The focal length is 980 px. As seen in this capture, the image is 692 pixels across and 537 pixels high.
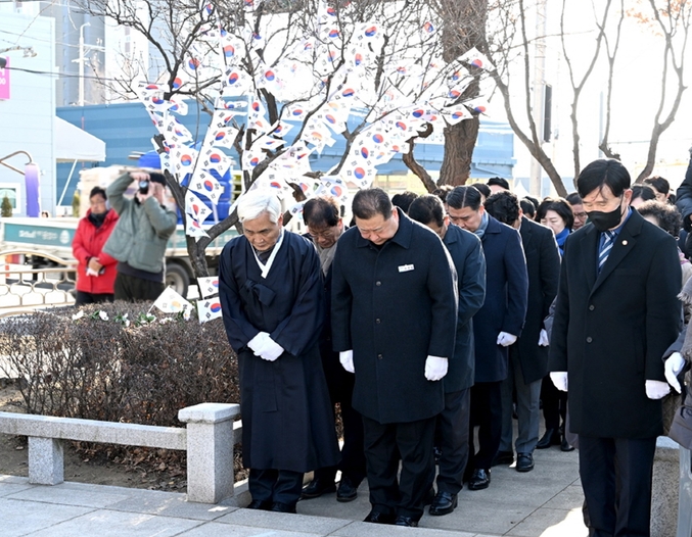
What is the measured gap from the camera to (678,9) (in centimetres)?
1188

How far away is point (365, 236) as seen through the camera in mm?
5367

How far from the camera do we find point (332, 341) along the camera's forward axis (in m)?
5.67

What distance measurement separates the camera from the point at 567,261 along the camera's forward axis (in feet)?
15.9

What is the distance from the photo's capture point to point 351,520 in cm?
557

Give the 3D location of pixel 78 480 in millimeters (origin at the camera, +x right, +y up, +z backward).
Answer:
(-1863, -1476, -6826)

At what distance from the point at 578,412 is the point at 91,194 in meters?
3.40

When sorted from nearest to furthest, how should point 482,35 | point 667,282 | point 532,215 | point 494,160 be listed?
point 667,282 → point 532,215 → point 482,35 → point 494,160

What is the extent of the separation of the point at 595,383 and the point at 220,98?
193 inches

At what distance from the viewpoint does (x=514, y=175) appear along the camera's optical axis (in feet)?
146

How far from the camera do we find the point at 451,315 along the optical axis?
532 centimetres

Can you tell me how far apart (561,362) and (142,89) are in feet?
17.0

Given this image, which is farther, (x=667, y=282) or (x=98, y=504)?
(x=98, y=504)

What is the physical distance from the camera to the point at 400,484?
5.46m

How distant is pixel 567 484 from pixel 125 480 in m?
3.01

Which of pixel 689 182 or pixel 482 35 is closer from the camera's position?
pixel 689 182

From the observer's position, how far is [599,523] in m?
4.70

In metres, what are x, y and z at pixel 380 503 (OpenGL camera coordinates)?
(0.20, -1.33, -5.52)

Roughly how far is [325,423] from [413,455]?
2.11 ft

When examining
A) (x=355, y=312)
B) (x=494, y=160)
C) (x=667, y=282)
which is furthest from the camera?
(x=494, y=160)

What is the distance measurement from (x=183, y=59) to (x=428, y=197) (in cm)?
443

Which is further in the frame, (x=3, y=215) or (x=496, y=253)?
(x=3, y=215)

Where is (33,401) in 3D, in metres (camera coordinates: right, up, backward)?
(-2.38, -1.02, -7.47)
